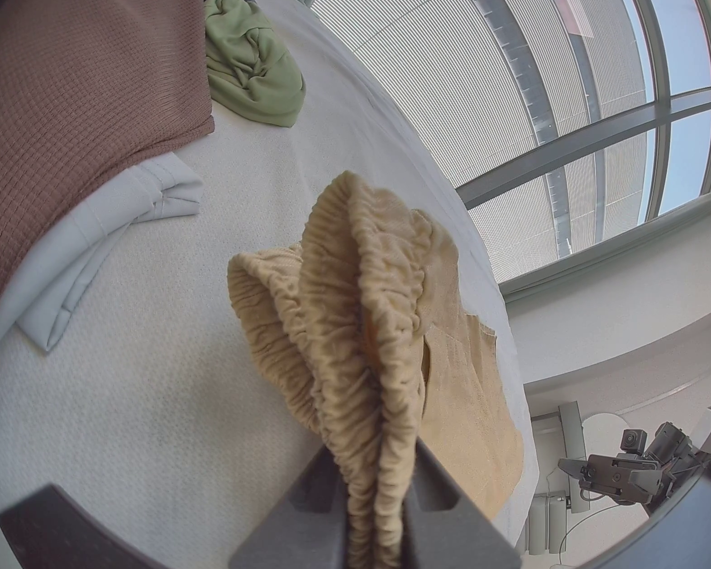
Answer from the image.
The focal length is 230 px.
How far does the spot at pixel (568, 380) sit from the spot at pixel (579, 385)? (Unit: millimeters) Straight line: 342 mm.
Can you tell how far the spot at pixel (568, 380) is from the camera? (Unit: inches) About 59.6 in from the camera.
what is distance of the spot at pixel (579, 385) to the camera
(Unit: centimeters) Close to 159.8 cm.
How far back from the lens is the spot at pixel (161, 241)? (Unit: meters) Somewhere near 0.074 m.
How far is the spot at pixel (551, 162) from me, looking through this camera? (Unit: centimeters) Maybe 98.7 cm.
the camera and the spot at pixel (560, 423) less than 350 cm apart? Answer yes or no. yes
